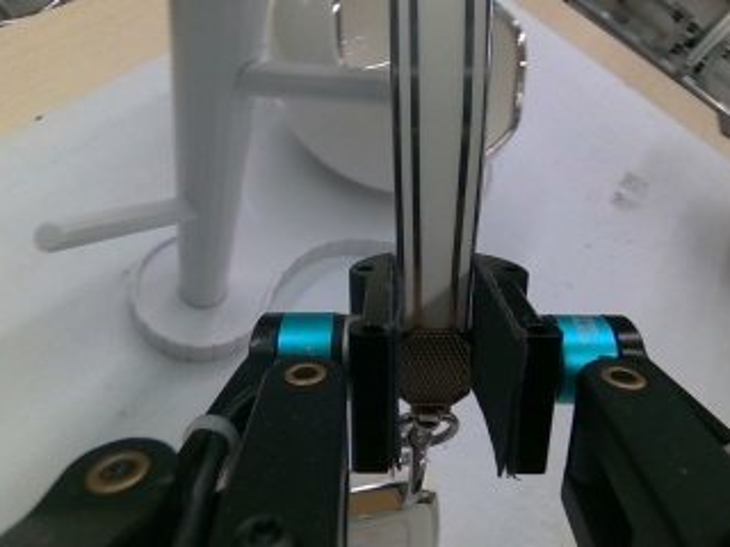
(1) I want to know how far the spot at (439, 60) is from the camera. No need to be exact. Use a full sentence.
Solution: In camera coordinates, the spot at (439, 60) has a depth of 0.08 m.
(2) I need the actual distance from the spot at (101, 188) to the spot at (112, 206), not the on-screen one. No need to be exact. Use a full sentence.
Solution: The actual distance between the spot at (101, 188) and the spot at (112, 206) is close to 0.01 m.
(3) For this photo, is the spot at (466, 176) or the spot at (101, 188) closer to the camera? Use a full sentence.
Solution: Of the two, the spot at (466, 176) and the spot at (101, 188), the one nearest the camera is the spot at (466, 176).
